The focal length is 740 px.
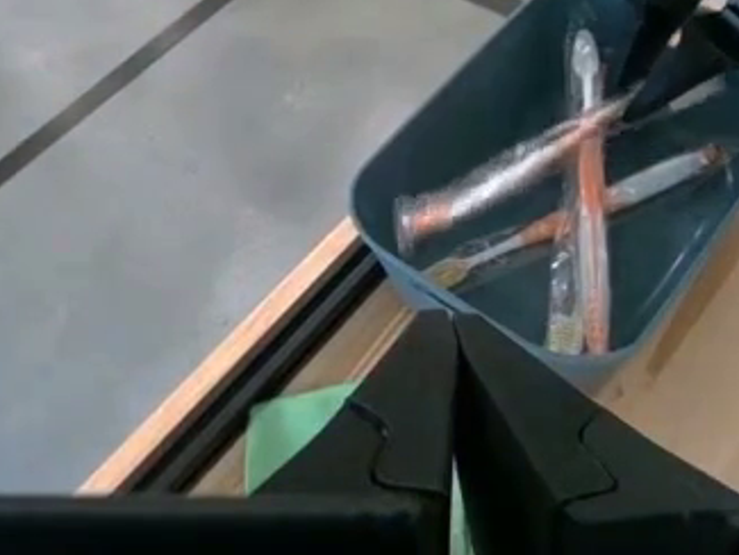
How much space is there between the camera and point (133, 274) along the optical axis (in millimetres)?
1480

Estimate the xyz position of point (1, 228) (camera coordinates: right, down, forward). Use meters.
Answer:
(-0.797, -0.107, 1.600)

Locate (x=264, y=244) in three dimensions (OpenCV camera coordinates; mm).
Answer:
(-206, -67, 1462)

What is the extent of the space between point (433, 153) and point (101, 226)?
1334 mm

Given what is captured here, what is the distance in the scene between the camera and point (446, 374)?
0.276 ft

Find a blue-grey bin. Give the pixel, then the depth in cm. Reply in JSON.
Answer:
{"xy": [449, 123], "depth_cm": 36.6}

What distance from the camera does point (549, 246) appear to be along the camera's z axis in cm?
37.5

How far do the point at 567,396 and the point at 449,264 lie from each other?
298mm

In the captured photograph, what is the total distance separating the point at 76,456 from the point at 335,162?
0.742 m

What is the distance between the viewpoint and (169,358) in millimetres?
1366

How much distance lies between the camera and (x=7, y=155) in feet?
5.652

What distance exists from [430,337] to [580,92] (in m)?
0.318

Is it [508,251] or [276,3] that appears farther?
[276,3]

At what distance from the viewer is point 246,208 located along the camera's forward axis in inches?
59.78

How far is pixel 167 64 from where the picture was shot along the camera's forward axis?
1797 mm

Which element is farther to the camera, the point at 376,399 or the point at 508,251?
the point at 508,251

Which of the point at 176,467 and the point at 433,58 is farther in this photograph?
the point at 433,58

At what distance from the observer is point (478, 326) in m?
0.100
